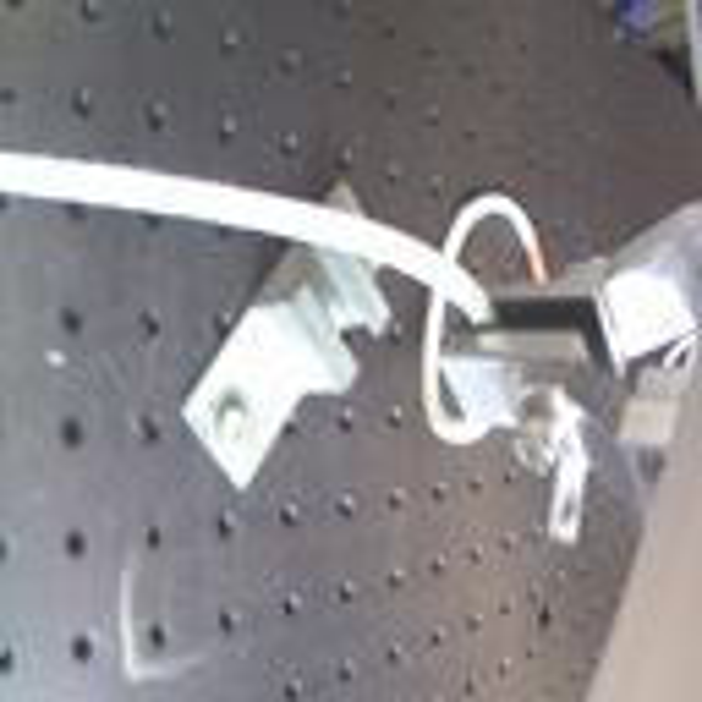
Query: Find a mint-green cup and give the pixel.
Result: not in view
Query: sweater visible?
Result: no
